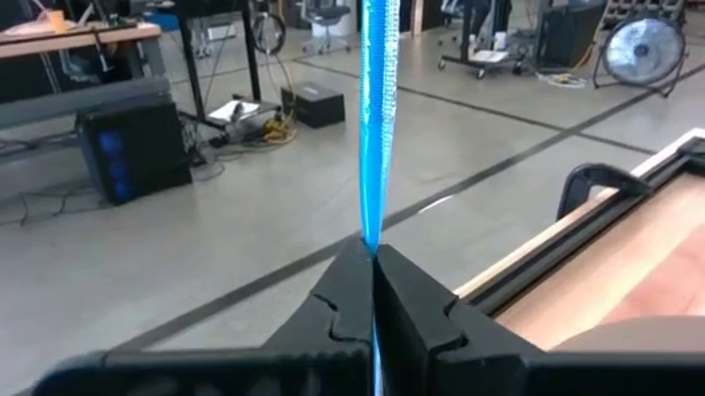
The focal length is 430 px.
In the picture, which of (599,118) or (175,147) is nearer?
(175,147)

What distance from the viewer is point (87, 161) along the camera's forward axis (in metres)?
2.160

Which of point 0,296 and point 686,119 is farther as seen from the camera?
point 686,119

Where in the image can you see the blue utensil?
(376, 102)

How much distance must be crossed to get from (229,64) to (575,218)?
177.36 inches

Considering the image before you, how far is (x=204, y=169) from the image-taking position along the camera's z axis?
2.602m

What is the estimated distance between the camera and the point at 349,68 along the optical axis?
4.441 meters

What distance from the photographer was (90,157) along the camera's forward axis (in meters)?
2.121

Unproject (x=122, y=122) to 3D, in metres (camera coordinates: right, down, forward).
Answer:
(-1.168, -0.383, 2.133)

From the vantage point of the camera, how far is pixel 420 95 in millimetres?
3676

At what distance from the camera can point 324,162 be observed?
2613 millimetres

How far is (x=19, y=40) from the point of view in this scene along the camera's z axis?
2.021 metres

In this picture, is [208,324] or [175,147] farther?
[175,147]

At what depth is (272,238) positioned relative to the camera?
1934mm

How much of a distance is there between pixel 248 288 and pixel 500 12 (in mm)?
3903

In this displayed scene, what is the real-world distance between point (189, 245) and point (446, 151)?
1.592 meters

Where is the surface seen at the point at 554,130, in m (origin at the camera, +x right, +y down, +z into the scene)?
(1.336, -0.450, 2.901)

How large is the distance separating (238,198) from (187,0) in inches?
55.79
